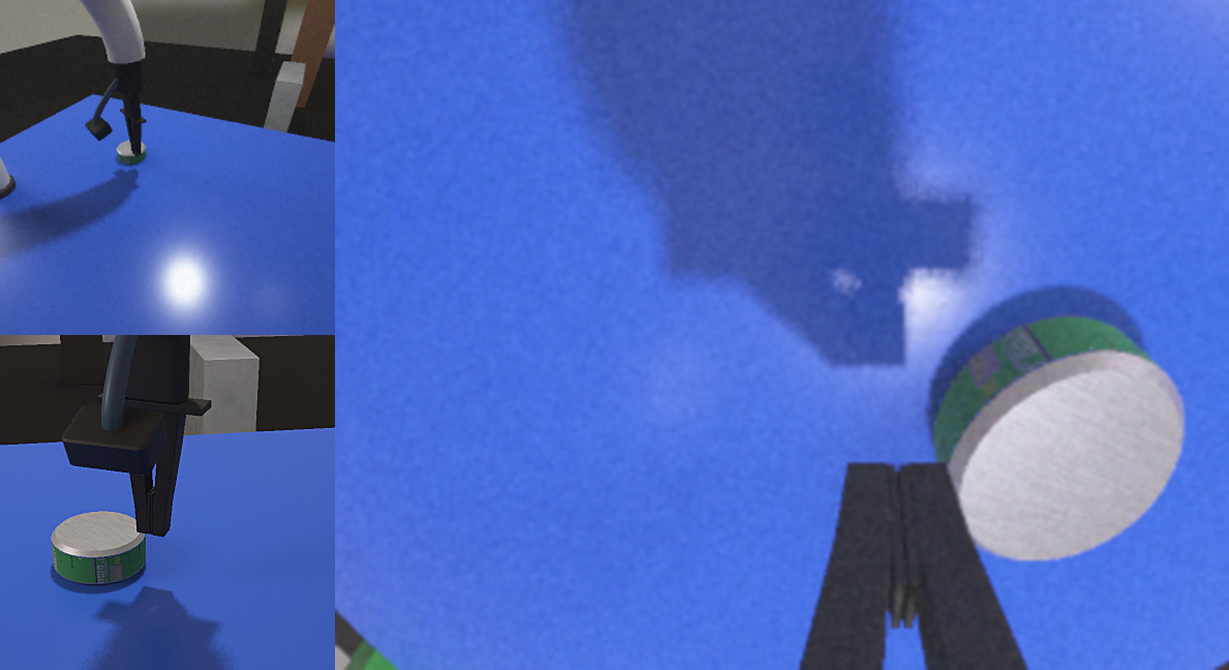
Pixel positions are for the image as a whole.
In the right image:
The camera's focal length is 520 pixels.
- jaw alignment to the can: right 4.9 centimetres, up 0.1 centimetres
- the can camera range: 14.0 centimetres
